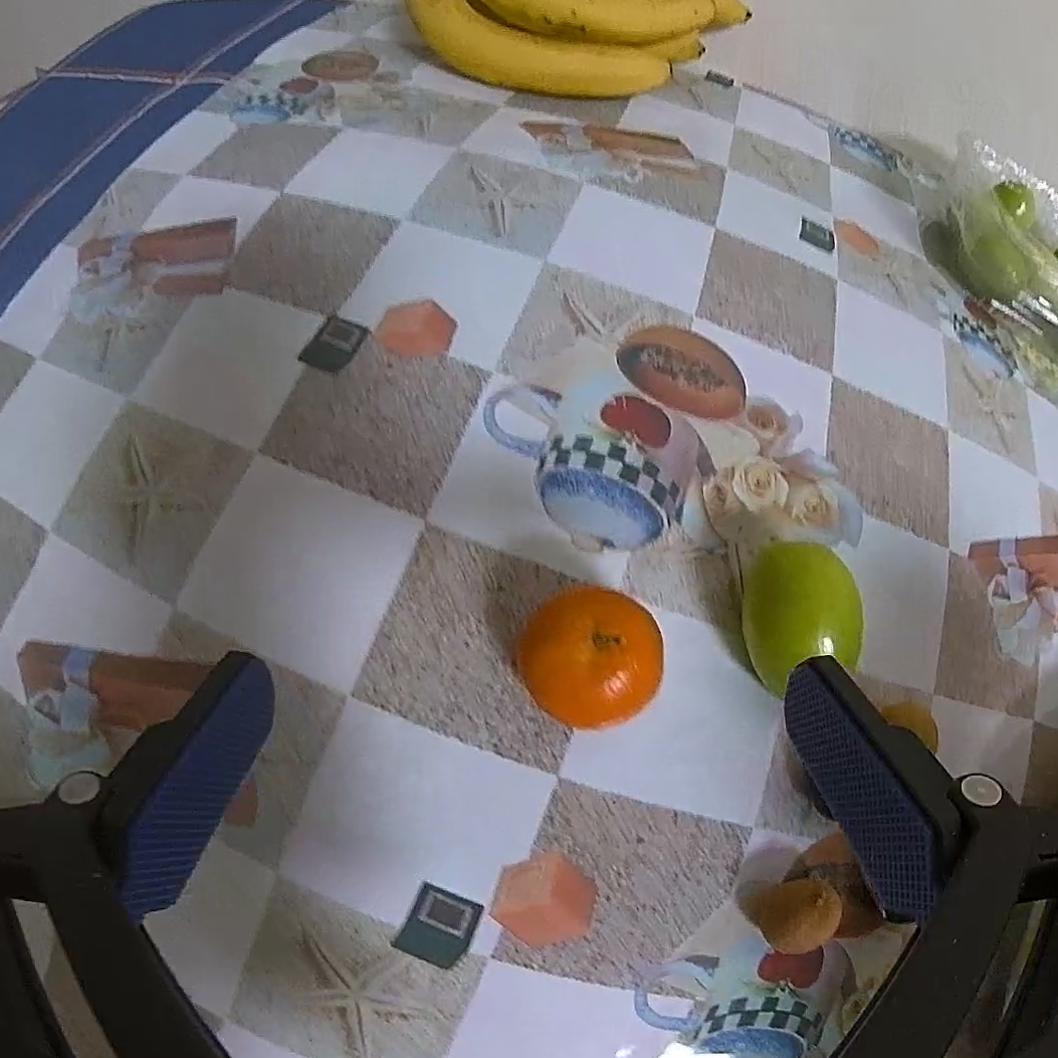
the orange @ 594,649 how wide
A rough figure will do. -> 0.04 m
